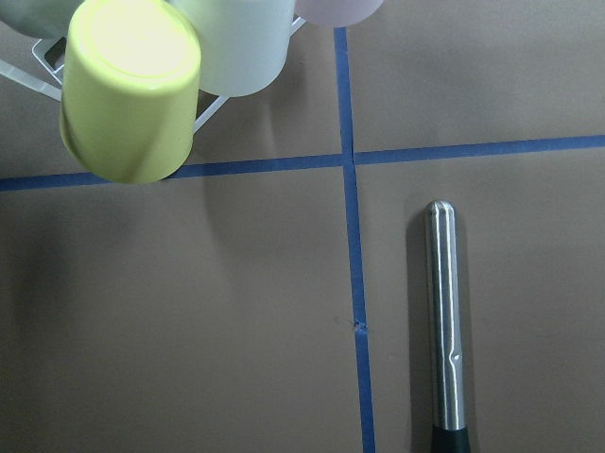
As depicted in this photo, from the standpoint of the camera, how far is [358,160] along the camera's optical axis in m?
0.348

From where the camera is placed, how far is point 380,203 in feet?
1.142

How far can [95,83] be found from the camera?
19.2 cm

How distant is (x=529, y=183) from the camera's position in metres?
0.348

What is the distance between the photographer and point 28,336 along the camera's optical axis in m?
0.351

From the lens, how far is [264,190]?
348 mm

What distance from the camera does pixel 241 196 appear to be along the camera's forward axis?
0.348 m

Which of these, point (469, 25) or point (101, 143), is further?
point (469, 25)

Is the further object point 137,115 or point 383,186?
point 383,186

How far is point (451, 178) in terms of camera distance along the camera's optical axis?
34.8cm

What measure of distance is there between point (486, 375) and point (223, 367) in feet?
0.689

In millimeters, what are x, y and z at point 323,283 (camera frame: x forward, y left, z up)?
(350, -17, -43)

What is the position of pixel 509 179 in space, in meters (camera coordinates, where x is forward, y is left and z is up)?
(0.348, -0.164, 0.039)

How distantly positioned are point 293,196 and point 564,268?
22.3cm

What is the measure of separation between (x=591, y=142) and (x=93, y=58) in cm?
35.6

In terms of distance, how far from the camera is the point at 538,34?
0.345 meters

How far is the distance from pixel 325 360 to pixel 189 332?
0.363 ft

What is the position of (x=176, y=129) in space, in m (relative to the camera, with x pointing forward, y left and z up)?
(0.231, 0.067, 0.052)

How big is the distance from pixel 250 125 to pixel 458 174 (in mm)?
169

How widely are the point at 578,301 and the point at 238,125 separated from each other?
30.4cm

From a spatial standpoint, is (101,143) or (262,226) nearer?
(101,143)
